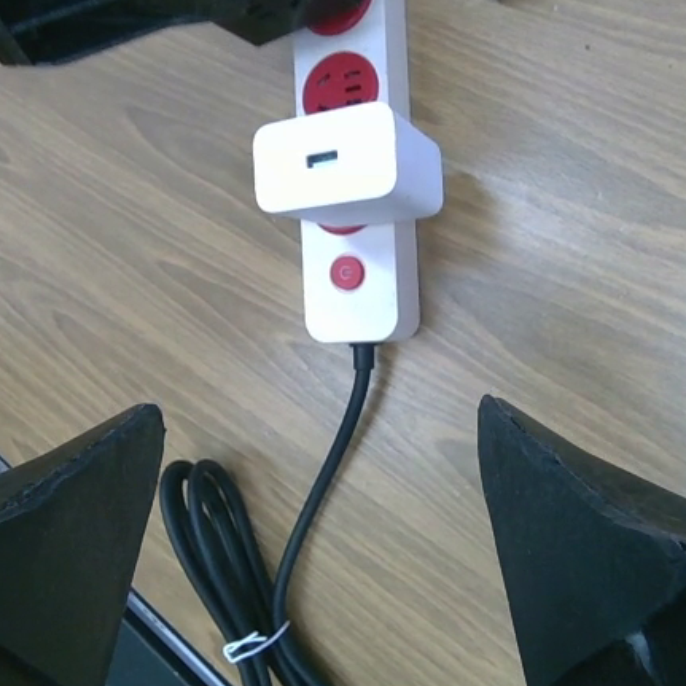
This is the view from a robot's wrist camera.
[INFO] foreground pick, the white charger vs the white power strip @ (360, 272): The white charger
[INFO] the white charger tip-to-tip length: 7 centimeters
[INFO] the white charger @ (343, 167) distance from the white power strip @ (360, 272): 7 centimeters
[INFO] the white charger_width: 4 centimeters
